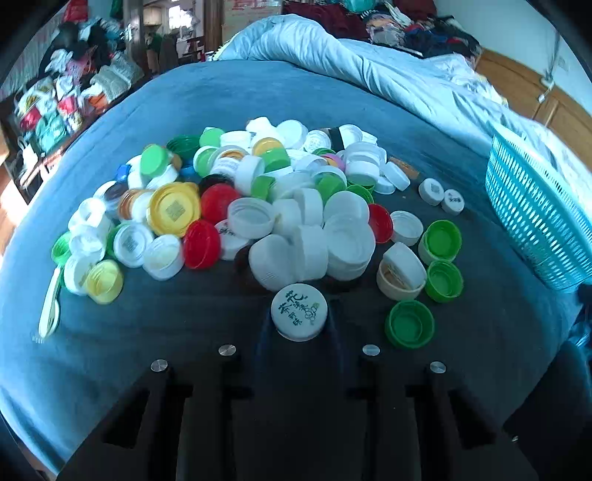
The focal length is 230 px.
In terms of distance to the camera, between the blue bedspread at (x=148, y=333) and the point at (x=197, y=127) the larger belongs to the point at (x=197, y=127).
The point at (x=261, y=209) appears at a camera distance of 14.9 cm.
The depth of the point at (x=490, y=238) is 19.7 cm.
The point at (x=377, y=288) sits 14.1 cm from the camera.
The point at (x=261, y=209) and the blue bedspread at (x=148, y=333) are 10.9 cm apart.
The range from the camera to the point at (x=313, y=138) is 21.4 cm.
